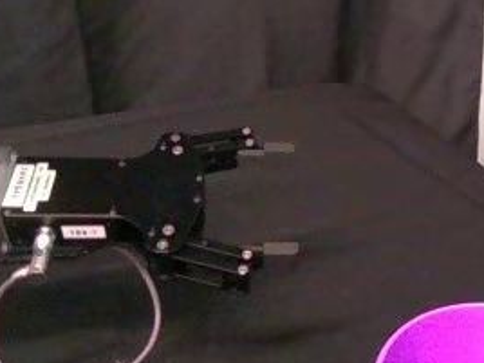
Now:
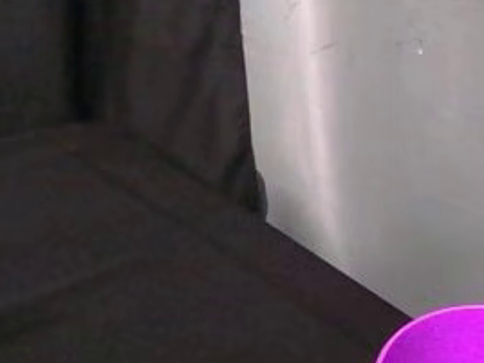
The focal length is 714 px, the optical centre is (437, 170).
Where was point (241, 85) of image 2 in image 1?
[477, 63]
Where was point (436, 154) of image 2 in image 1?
out of view
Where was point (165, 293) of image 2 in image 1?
[436, 236]
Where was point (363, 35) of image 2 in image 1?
out of view
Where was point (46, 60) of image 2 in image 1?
[322, 26]
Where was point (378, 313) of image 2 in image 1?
out of view
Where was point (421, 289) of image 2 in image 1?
out of view
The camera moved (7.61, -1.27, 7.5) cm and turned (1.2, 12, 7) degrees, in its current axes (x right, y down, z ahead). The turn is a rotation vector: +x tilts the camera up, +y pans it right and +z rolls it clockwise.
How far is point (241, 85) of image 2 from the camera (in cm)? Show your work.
In image 1: (477, 63)
Lens distortion: small
With the camera's turn undone = (477, 63) rotated by (-1.2, -12, -7) degrees = (314, 82)
Parallax in x = 314 − 241 = 73 px
Pixels from centre = 314 − 437 = -123 px
Depth = (focal length × move right − pixels from centre × move ahead) / parallax = (714 × 7.61 − (-123) × 7.5) / 73 = (5433.54 − (-922.5)) / 73 = 6356.04 / 73 = 87.1 cm
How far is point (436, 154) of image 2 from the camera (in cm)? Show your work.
In image 1: out of view, so can't triangulate
Depth by eye ≈ 85.3 cm
